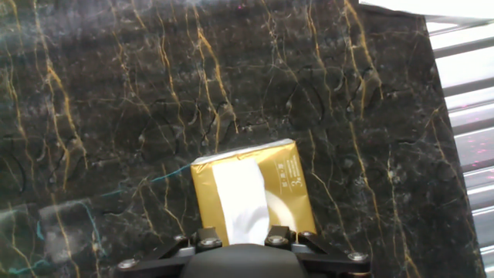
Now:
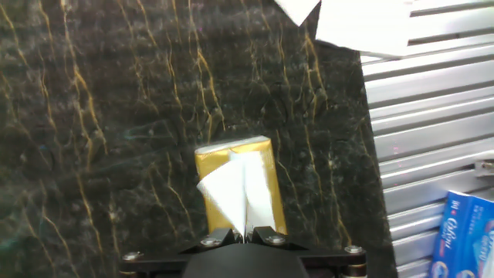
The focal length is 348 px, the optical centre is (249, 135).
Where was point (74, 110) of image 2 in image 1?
[48, 115]
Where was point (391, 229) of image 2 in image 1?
[487, 269]
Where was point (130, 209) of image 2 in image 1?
[117, 239]
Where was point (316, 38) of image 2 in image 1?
[360, 1]
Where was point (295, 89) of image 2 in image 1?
[333, 74]
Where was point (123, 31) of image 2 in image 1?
[104, 13]
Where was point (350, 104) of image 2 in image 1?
[415, 90]
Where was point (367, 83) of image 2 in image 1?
[439, 60]
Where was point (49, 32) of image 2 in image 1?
[16, 21]
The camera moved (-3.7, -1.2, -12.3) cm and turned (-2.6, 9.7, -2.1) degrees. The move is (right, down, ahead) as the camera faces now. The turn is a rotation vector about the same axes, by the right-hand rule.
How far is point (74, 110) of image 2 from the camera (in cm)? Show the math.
Match in image 1: (48, 115)
Lens distortion: small
Corrected for the turn = (48, 115) rotated by (2.6, -9.7, 2.1) degrees = (-40, 86)
Parallax in x = -40 − 74 = -114 px
Pixels from centre = -40 − 249 = -289 px
Depth = (focal length × move right − pixels from centre × move ahead) / parallax = (348 × (-3.7) − (-289) × (-12.3)) / (-114) = (-1287.6 − 3554.7) / (-114) = -4842.3 / (-114) = 42.5 cm
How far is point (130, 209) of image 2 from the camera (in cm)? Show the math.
Match in image 1: (117, 239)
Lens distortion: small
Corrected for the turn = (117, 239) rotated by (2.6, -9.7, 2.1) degrees = (43, 224)
Parallax in x = 43 − 130 = -87 px
Pixels from centre = 43 − 249 = -206 px
Depth = (focal length × move right − pixels from centre × move ahead) / parallax = (348 × (-3.7) − (-206) × (-12.3)) / (-87) = (-1287.6 − 2533.8) / (-87) = -3821.4 / (-87) = 43.9 cm
